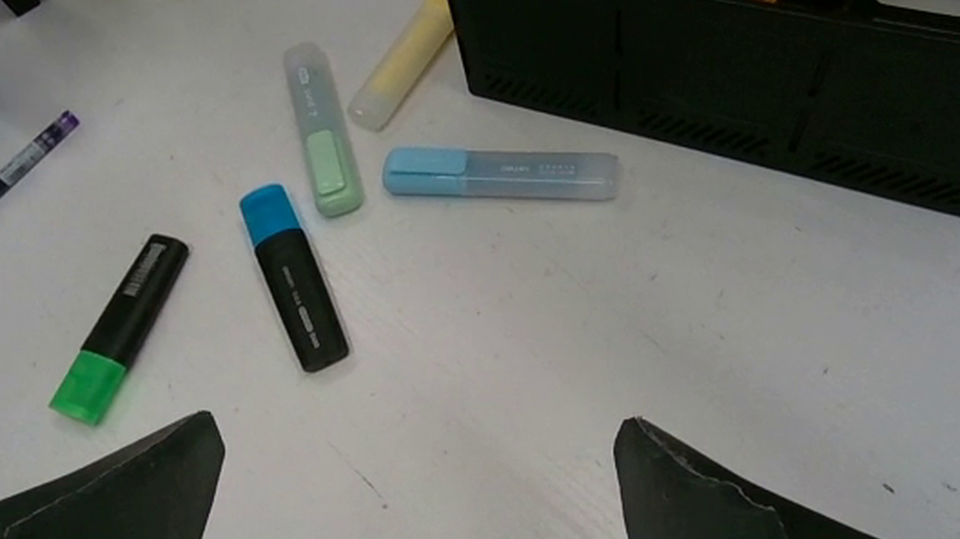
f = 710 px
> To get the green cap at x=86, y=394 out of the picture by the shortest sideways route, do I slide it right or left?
Left.
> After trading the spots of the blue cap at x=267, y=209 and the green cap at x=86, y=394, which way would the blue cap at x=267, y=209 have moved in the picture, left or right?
Left.
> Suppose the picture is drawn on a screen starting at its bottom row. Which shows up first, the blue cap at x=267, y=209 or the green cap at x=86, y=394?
The green cap.
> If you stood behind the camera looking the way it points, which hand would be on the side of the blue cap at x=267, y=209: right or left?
Left.
